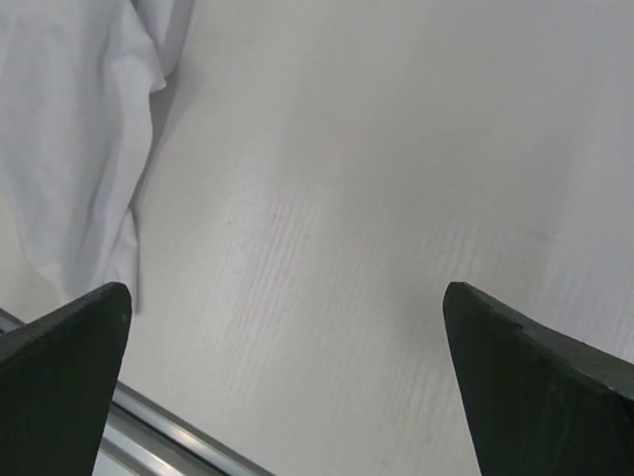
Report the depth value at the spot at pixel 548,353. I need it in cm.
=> 10 centimeters.
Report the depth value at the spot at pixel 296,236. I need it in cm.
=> 31 centimeters.
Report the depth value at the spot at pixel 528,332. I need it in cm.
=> 11 centimeters.
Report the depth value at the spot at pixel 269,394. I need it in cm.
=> 31 centimeters.
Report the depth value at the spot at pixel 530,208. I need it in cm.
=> 26 centimeters.
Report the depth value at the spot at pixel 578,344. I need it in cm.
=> 10 centimeters.
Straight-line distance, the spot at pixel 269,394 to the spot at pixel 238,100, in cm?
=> 18 centimeters.
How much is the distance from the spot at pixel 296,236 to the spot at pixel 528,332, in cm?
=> 21 centimeters.
